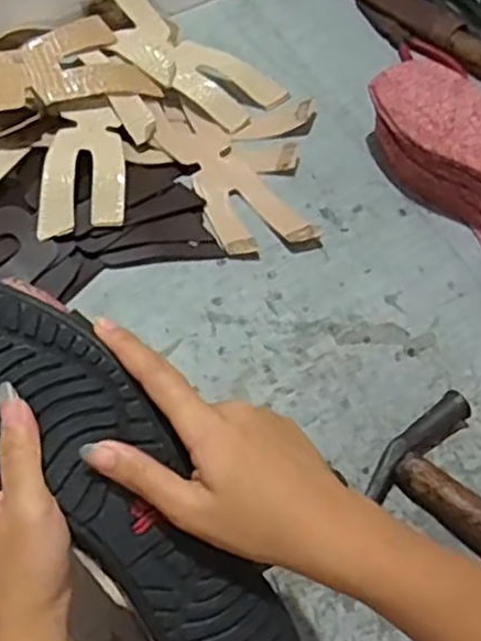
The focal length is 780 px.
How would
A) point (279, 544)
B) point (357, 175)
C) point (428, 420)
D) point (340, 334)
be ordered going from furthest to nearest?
point (357, 175), point (340, 334), point (428, 420), point (279, 544)

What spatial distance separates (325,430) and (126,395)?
26.5 centimetres

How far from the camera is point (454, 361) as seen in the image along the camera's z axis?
636 mm

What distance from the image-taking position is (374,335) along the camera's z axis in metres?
0.645

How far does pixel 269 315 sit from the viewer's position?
2.140ft

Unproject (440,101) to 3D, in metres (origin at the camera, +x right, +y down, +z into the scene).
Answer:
(0.173, -0.188, 0.673)

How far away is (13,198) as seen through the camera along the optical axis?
2.184ft

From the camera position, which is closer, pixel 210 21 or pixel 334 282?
pixel 334 282

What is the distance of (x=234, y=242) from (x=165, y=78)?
18.0 cm

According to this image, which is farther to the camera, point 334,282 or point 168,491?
point 334,282

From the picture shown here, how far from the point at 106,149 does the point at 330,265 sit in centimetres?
21.8

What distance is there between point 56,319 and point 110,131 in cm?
35.6

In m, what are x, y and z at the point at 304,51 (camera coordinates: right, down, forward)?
(0.066, -0.279, 0.812)

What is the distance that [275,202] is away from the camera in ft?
2.306

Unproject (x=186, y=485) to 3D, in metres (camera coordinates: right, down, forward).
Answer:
(-0.024, 0.074, 0.349)

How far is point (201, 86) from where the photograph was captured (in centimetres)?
74.0

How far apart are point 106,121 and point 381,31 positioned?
1.064 ft

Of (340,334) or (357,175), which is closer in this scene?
(340,334)

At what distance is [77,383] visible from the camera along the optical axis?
1.214ft

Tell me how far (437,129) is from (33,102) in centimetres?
35.0

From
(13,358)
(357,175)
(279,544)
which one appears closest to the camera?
(279,544)

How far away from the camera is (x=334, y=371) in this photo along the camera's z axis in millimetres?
626

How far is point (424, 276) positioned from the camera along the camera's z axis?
67.6 cm
